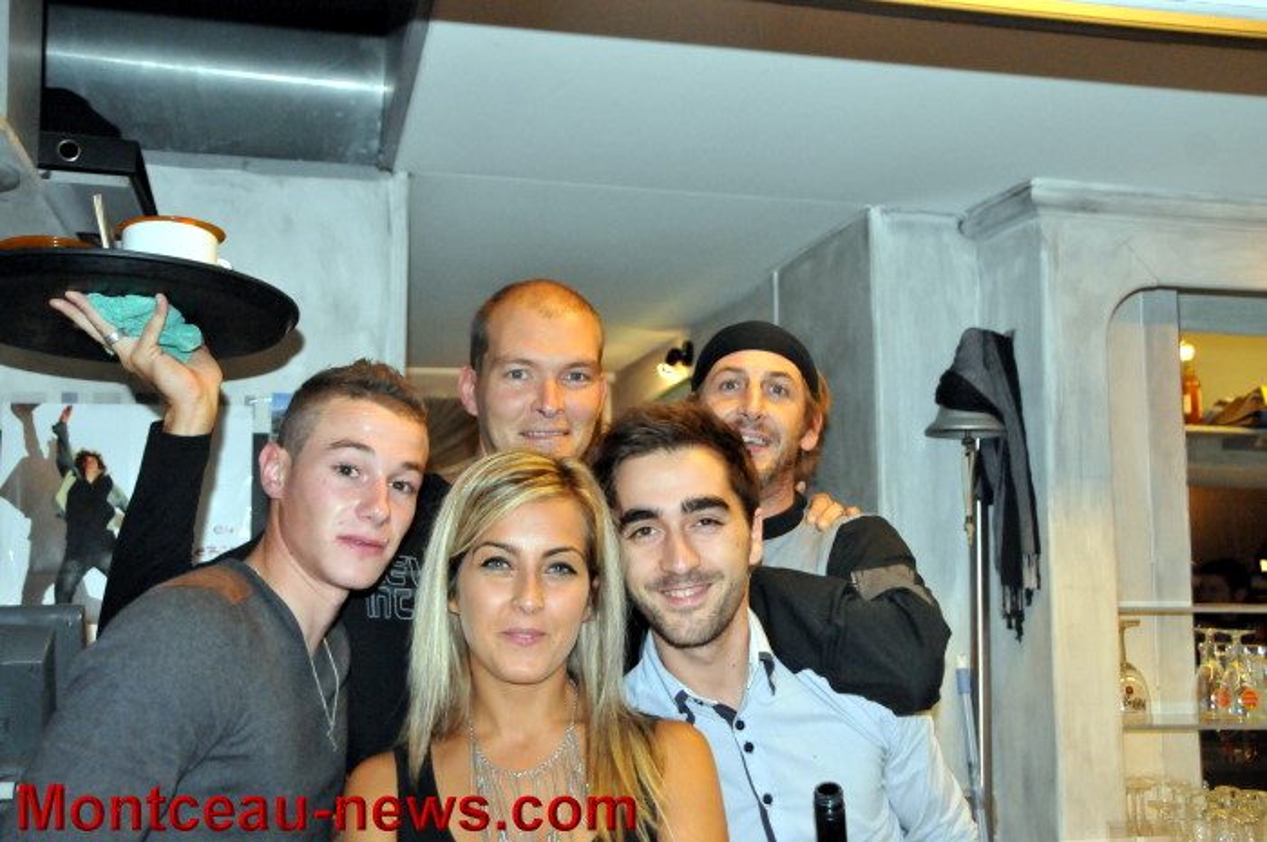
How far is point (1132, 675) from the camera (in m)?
2.353
